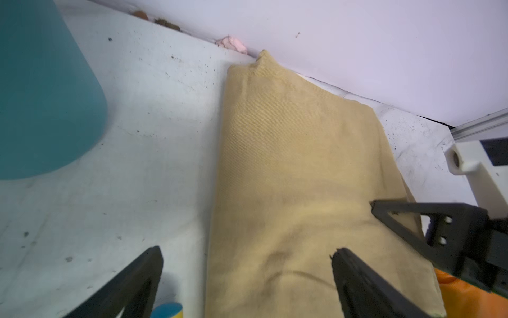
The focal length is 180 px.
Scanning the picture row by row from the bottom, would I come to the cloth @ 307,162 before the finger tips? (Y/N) N
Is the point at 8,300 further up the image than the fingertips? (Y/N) N
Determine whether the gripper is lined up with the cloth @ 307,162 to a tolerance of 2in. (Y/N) N
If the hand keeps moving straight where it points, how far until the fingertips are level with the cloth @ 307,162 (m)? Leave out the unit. 0.110
